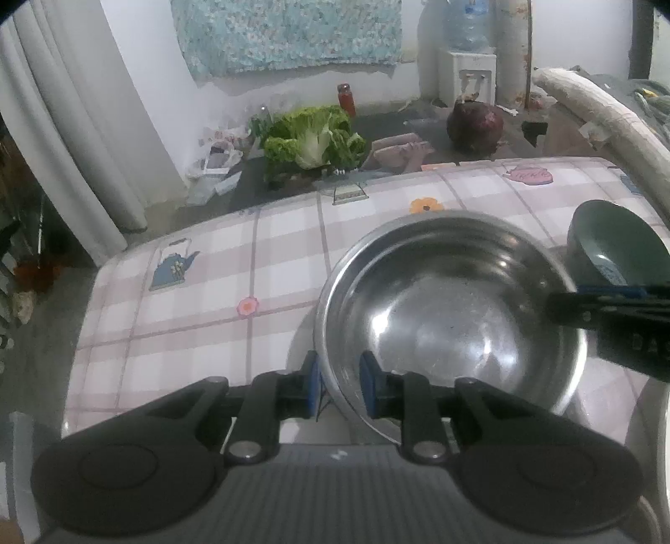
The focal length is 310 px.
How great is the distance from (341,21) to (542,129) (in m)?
1.358

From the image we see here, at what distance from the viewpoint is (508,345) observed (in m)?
0.188

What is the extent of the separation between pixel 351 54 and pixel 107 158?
4.614 feet

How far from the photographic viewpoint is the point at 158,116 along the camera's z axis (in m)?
1.178

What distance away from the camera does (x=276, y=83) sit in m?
1.549

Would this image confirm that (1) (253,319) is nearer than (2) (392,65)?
Yes

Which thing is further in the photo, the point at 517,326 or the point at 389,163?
the point at 389,163

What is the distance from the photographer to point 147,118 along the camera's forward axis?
1102 mm

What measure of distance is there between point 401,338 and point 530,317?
0.092 meters

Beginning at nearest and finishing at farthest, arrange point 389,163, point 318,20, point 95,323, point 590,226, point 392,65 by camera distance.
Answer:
point 590,226
point 95,323
point 389,163
point 318,20
point 392,65

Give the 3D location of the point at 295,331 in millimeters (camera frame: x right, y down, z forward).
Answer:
(-35, 37, 251)

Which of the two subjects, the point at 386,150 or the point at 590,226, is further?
the point at 386,150

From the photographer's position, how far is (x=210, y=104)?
62.70 inches

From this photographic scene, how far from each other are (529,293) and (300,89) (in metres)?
1.871

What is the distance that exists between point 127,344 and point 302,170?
1.193ft

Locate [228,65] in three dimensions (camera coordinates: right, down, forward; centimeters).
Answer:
(-63.9, -127.5, 139.9)

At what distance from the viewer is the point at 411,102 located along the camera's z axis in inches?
64.80

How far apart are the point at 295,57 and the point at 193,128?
0.714 metres

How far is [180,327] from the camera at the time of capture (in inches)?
10.84

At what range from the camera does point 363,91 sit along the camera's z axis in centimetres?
163.1

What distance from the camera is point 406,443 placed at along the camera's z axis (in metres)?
0.062

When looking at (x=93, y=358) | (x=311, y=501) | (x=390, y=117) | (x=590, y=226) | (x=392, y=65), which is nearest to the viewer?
(x=311, y=501)

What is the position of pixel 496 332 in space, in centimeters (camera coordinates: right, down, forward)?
(10.8, 3.2, 19.4)
